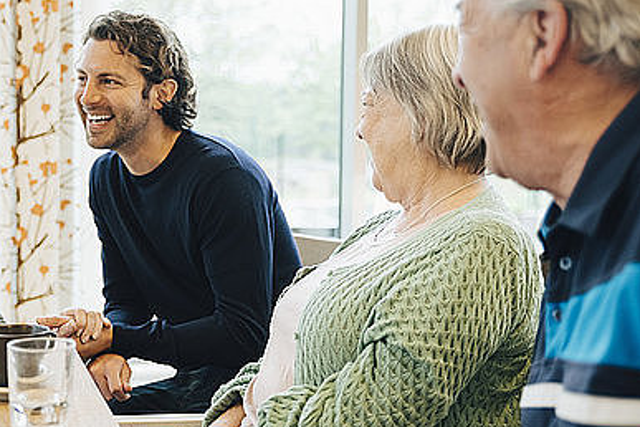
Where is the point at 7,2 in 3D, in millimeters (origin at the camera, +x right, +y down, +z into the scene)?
(-921, -621, 3045)

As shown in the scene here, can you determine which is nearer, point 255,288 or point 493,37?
point 493,37

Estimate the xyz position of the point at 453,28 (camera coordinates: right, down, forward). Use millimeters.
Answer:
(202, -279, 1601)

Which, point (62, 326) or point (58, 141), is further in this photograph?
point (58, 141)

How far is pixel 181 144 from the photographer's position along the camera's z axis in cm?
237

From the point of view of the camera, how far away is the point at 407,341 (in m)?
1.39

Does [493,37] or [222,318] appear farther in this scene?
[222,318]

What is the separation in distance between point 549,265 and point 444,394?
35 centimetres

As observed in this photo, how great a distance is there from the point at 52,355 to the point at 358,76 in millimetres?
2348

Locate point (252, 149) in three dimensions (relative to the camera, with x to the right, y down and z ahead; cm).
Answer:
(-23, -21, 350)

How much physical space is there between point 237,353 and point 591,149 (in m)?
1.32

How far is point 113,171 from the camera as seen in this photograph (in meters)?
2.48

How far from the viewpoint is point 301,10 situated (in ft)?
11.5

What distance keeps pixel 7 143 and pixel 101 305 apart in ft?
1.92

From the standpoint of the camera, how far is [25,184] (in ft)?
10.2

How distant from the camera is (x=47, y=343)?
1307 mm

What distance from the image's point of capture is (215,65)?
3.42 metres

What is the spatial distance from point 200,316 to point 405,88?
94 cm

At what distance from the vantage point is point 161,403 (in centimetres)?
226

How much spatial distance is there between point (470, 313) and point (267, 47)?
2.22 m

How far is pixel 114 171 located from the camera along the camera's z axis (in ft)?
8.14

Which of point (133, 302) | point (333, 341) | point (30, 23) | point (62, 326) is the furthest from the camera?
point (30, 23)

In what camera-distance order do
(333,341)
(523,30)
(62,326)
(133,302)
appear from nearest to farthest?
1. (523,30)
2. (333,341)
3. (62,326)
4. (133,302)
